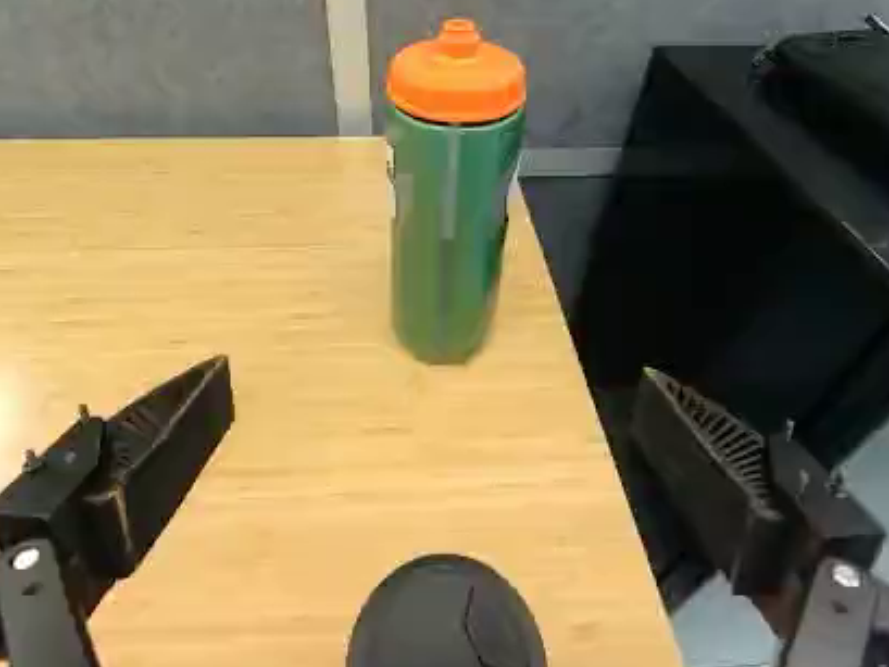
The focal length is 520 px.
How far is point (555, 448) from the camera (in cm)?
32.7
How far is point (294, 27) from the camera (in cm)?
56.6
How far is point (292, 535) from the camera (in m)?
0.282
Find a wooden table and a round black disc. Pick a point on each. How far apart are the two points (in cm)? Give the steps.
Wooden table: at (218, 242), depth ≈ 47.1 cm
Round black disc: at (451, 665), depth ≈ 23.7 cm
Difference in the image plane ≈ 28.9 cm
Depth difference = 47.1 − 23.7 = 23.4 cm
Total distance = √(difference in the image plane² + depth difference²) = √(28.9² + 23.4²) = 37.2 cm
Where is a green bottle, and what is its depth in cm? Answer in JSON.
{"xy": [455, 214], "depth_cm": 28.3}
